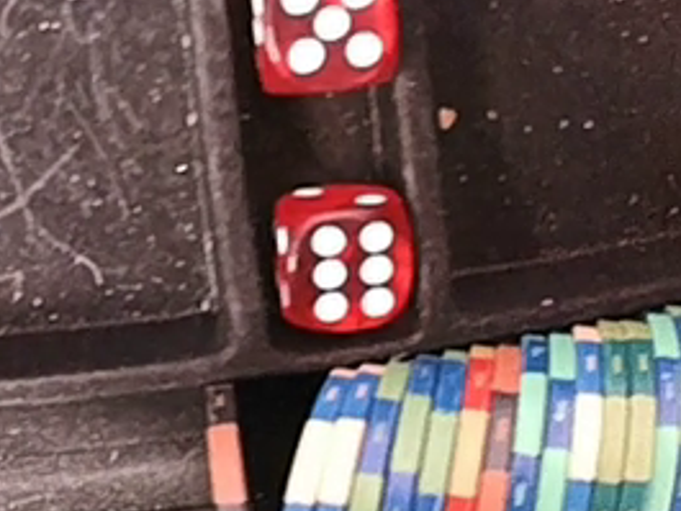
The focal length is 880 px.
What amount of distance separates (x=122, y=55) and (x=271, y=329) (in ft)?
0.133

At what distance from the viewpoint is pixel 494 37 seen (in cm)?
11.7

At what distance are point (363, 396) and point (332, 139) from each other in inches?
1.33

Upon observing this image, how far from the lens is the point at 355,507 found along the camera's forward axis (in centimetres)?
9.6

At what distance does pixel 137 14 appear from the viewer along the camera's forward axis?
4.29 inches

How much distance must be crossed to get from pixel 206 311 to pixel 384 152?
0.107ft

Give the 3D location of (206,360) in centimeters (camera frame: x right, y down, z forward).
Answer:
(-1.7, 1.3, 10.9)

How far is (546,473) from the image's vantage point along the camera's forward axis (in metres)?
0.099

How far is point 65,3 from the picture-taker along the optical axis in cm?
10.7

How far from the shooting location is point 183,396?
4.78 inches

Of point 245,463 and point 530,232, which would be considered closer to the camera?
point 245,463

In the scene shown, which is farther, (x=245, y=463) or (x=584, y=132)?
(x=584, y=132)

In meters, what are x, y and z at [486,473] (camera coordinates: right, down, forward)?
(0.017, 0.025, 0.098)

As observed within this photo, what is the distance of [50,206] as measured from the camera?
0.113 meters

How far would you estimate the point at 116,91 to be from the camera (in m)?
0.111

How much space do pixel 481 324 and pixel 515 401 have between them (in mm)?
14

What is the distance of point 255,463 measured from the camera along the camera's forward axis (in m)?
0.104

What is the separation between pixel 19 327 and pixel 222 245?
0.111 feet

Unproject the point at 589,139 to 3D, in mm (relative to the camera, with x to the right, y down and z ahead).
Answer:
(36, -16, 124)

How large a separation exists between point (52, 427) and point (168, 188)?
38 millimetres
